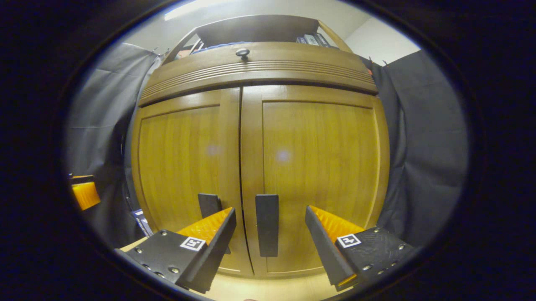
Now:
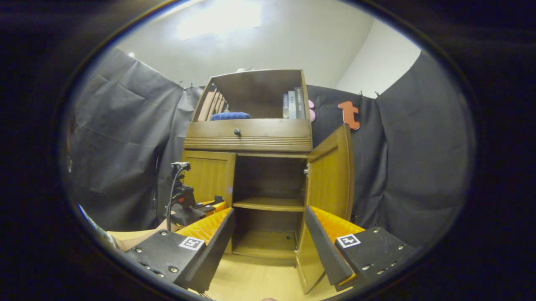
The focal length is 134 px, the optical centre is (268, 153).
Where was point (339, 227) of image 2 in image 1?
on the gripper
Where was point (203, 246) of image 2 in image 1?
on the gripper
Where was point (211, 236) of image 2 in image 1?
on the gripper
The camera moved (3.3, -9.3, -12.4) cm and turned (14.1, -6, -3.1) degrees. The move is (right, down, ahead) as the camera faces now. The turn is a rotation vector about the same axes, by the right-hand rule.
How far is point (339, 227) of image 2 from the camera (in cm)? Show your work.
In image 1: it moves with the camera, so can't triangulate
Depth: about 9.4 cm
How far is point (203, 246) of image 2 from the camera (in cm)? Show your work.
In image 1: it moves with the camera, so can't triangulate
Depth: about 6.5 cm
